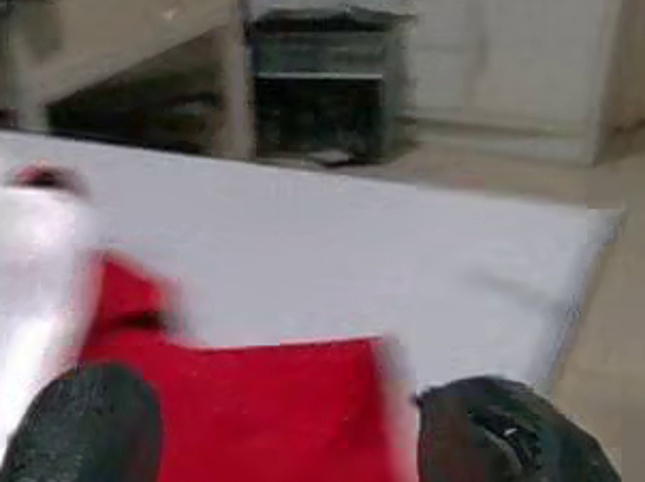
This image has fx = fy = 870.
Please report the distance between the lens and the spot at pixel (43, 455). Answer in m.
0.069 meters
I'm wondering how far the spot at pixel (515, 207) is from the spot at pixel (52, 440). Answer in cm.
39.4 centimeters
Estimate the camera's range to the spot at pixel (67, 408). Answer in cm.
7.8 centimeters
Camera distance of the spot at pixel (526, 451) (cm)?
7.6 centimeters
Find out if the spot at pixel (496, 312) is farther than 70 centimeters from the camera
no
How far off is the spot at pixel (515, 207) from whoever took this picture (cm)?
44.6 centimeters
